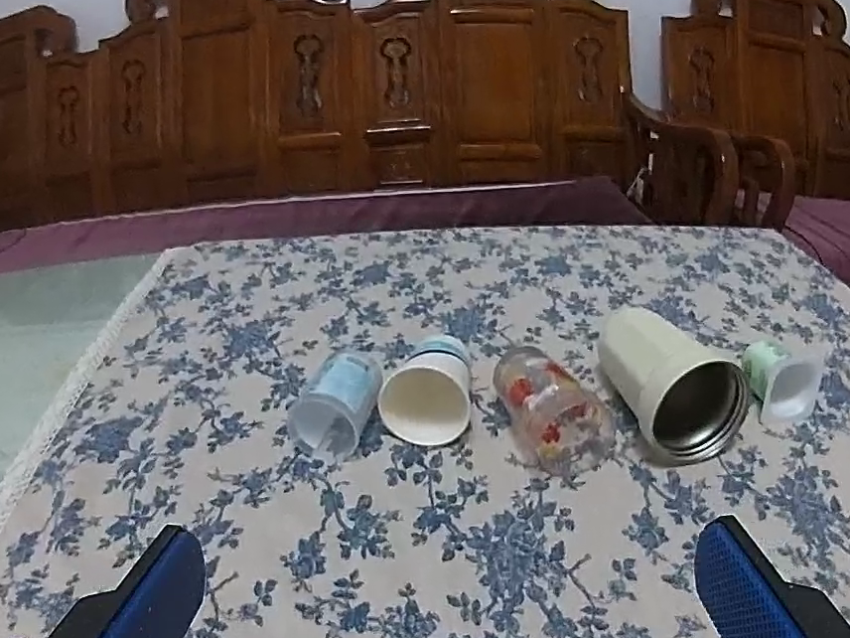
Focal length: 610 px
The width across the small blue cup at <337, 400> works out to 5.5 centimeters.
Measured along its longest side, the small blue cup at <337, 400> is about 8.8 centimeters.
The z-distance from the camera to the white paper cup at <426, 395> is 46.8 centimeters.
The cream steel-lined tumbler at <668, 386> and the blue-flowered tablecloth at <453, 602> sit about 21.1 centimeters from each other.
